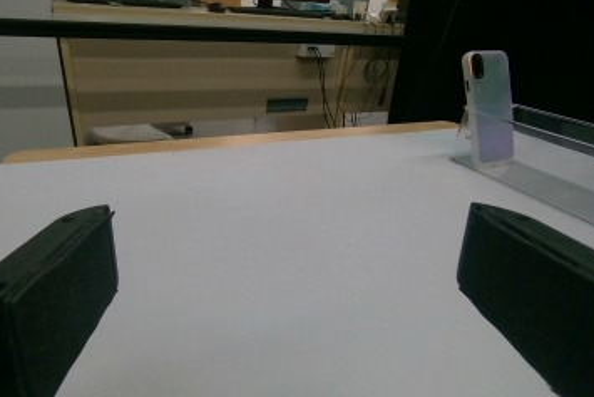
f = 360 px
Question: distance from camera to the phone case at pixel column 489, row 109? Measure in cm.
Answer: 46.4 cm

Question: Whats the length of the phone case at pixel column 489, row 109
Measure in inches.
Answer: 5.9 in

